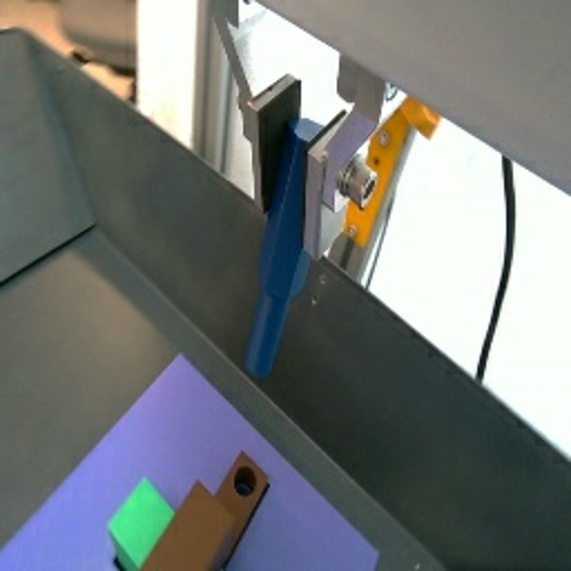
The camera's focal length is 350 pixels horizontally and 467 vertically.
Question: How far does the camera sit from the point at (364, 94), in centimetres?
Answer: 10.7 centimetres

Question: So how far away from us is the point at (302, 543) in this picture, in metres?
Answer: 0.285 metres

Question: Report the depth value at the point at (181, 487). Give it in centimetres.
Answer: 28.9 centimetres

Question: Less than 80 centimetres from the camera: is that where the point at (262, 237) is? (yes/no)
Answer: Yes

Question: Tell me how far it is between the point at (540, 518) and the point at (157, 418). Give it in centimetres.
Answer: 33.7 centimetres

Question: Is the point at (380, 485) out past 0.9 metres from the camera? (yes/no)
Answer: No

